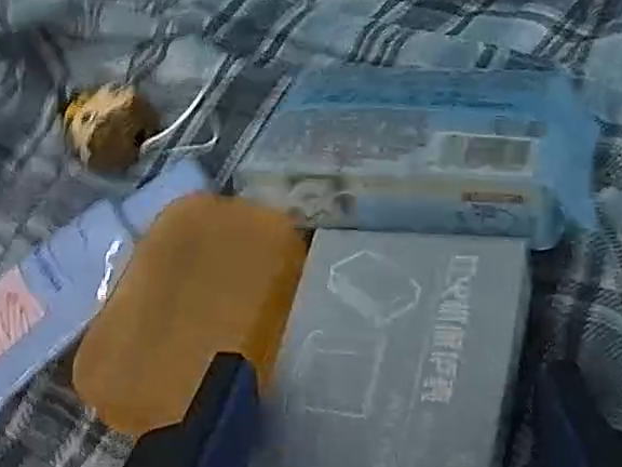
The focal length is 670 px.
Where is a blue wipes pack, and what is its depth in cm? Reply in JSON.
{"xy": [426, 151], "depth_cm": 14.3}
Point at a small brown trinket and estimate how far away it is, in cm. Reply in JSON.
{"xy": [107, 124], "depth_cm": 18.7}
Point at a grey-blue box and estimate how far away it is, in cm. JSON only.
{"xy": [404, 389], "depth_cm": 11.5}
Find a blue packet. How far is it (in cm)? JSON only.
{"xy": [26, 314], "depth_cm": 15.5}
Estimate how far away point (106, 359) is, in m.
0.14
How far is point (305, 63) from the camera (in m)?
0.21
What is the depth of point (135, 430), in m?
0.13
